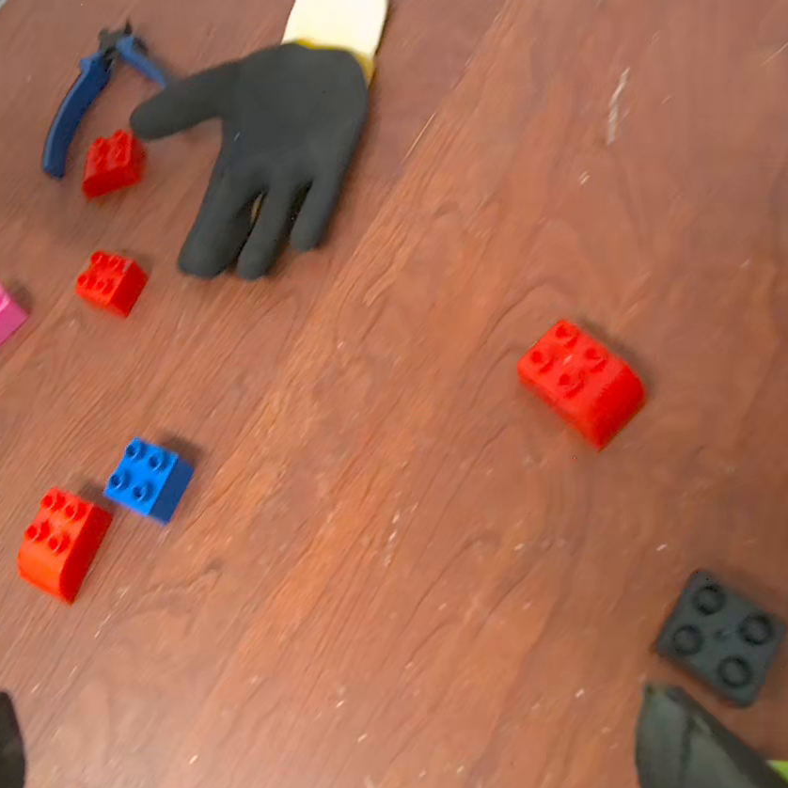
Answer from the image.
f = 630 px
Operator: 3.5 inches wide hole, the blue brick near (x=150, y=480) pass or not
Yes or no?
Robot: Yes
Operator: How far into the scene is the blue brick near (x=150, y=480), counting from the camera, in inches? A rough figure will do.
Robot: 13 inches
